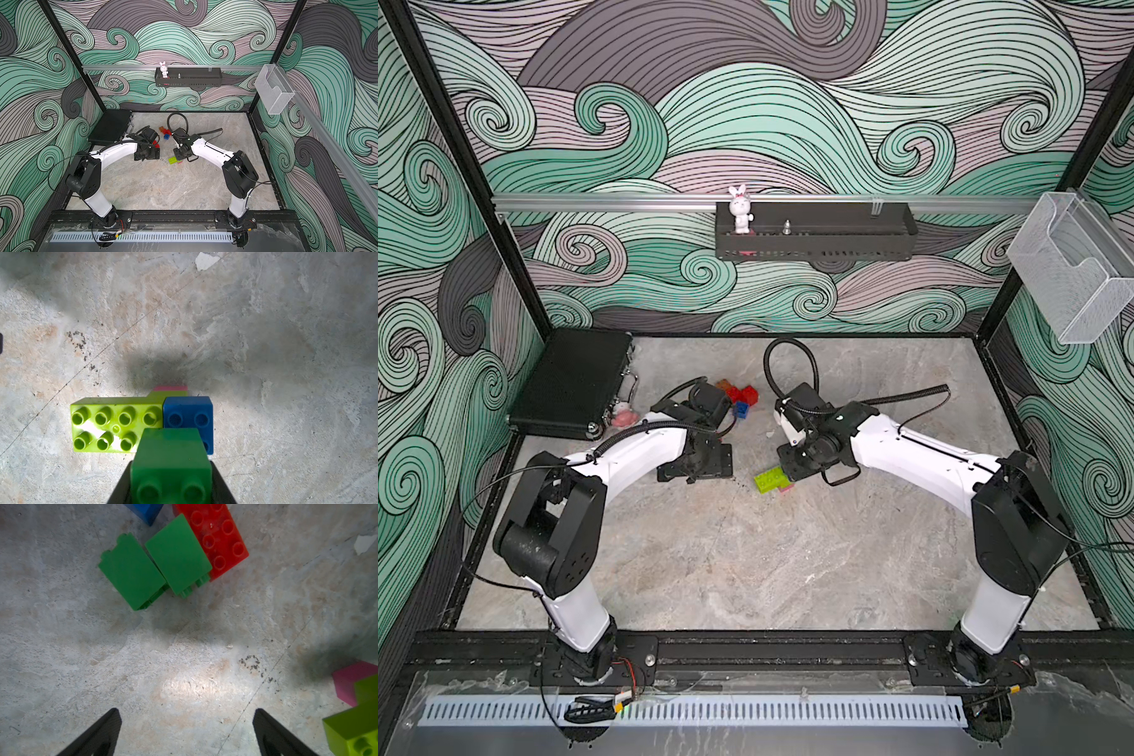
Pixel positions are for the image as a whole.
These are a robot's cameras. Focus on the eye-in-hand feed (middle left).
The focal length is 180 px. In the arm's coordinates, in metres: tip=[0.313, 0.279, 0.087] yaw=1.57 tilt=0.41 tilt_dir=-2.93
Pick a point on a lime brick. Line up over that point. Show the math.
Lime brick: pixel (116, 425)
Where the gripper would land: (168, 471)
Gap right in the image ≈ -0.038 m
Gap up in the image ≈ 0.010 m
Image right, in the arm's axes = (cos(yaw), sin(yaw)) = (cos(1.57), sin(1.57)) = (0.001, 1.000)
Image up, in the arm's axes = (-sin(yaw), cos(yaw)) = (-1.000, 0.001)
Move = gap right * image right + gap up * image up = -0.038 * (0.001, 1.000) + 0.010 * (-1.000, 0.001) = (-0.010, -0.038) m
Goal = tip + move = (0.313, 0.279) + (-0.010, -0.038) = (0.303, 0.241) m
Distance to move = sqrt((-0.010)^2 + (-0.038)^2) = 0.039 m
Lined up before moving (within 0.02 m)? 0.039 >= 0.02, so no
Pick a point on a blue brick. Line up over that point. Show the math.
Blue brick: pixel (188, 420)
Where the gripper would land: (168, 471)
Gap right in the image ≈ 0.011 m
Gap up in the image ≈ 0.017 m
Image right, in the arm's axes = (cos(yaw), sin(yaw)) = (cos(1.57), sin(1.57)) = (0.001, 1.000)
Image up, in the arm's axes = (-sin(yaw), cos(yaw)) = (-1.000, 0.001)
Move = gap right * image right + gap up * image up = 0.011 * (0.001, 1.000) + 0.017 * (-1.000, 0.001) = (-0.017, 0.011) m
Goal = tip + move = (0.313, 0.279) + (-0.017, 0.011) = (0.296, 0.290) m
Distance to move = sqrt((-0.017)^2 + 0.011^2) = 0.02025 m
Lined up before moving (within 0.02 m)? 0.02025 >= 0.02, so no
